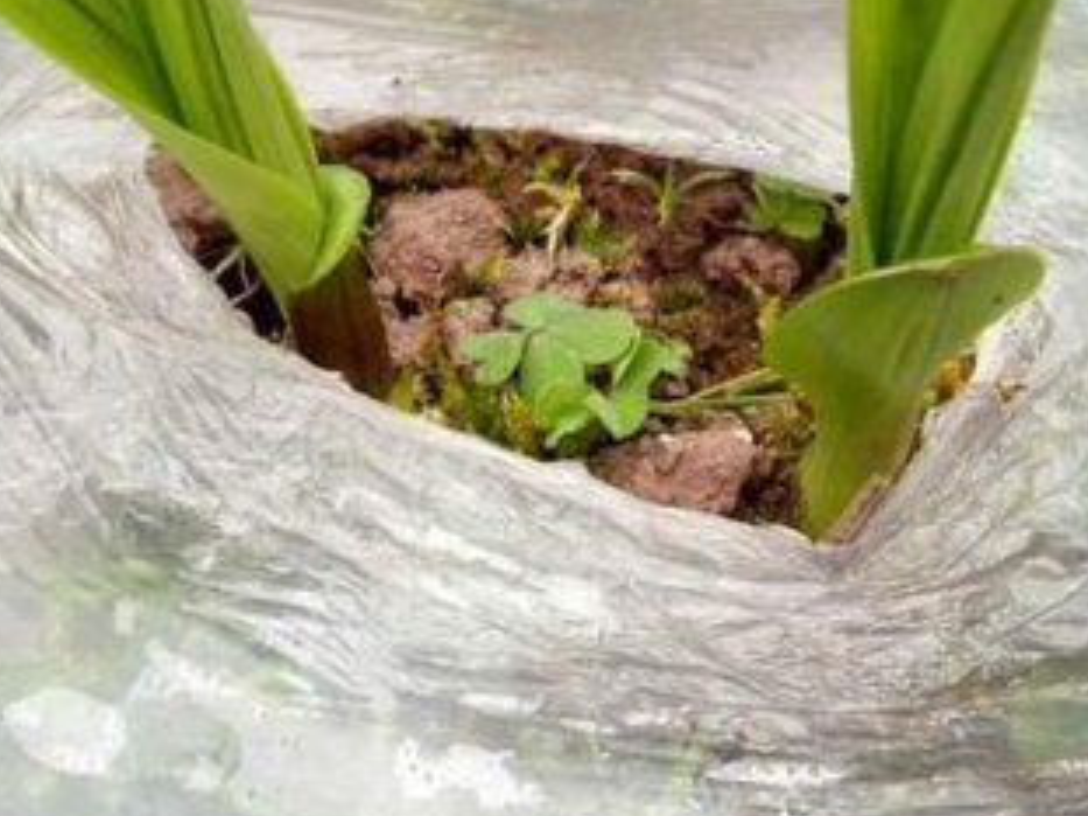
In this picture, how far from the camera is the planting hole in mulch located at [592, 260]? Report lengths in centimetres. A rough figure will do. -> 53 cm
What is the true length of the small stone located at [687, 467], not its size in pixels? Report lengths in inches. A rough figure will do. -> 1 in
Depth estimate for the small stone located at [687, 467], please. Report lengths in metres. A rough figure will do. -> 0.50 m
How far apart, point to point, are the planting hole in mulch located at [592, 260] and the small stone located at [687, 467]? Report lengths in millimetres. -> 47 mm
